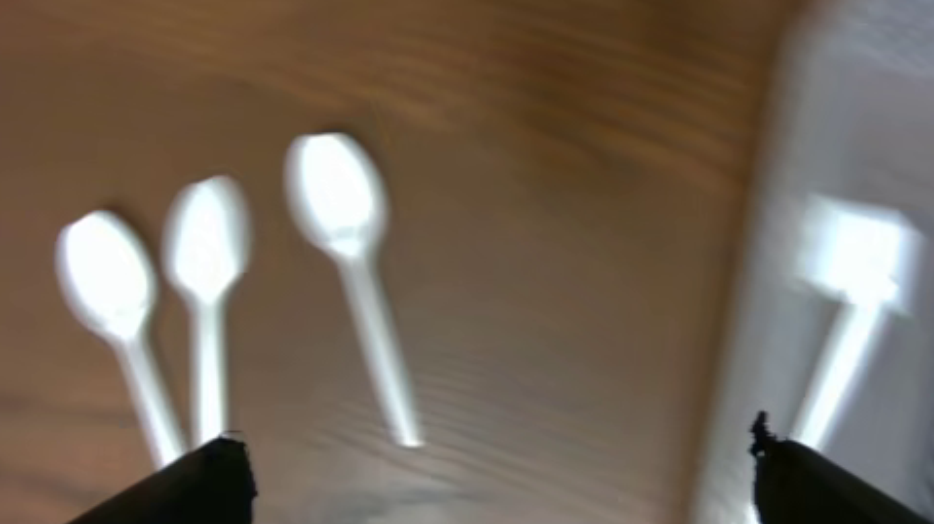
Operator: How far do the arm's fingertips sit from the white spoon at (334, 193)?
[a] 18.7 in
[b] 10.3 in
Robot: b
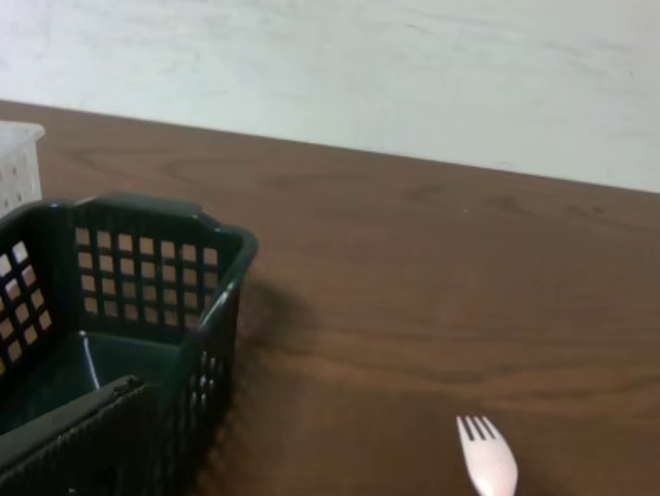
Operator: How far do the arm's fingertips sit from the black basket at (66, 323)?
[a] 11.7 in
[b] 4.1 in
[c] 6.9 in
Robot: a
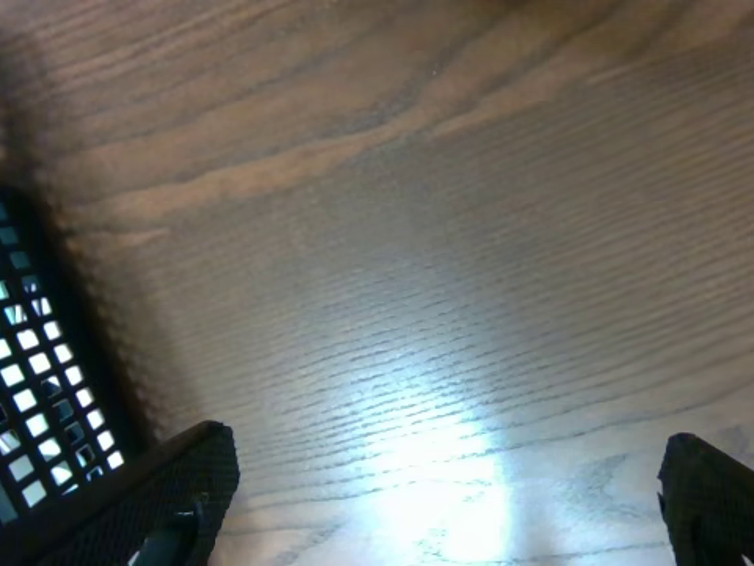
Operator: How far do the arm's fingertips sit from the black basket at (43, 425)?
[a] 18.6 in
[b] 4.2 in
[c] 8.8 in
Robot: c
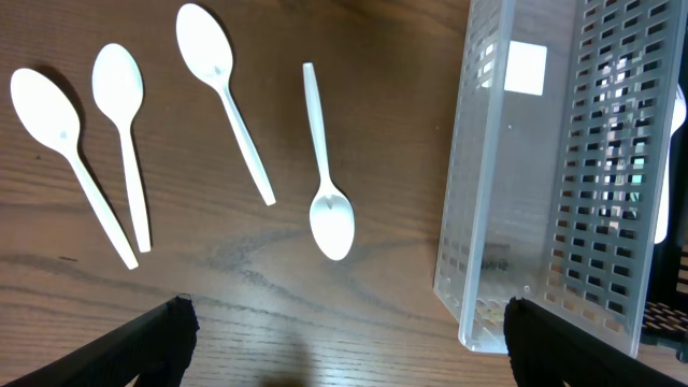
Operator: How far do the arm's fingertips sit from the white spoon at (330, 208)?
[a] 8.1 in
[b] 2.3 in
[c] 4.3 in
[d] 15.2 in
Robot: a
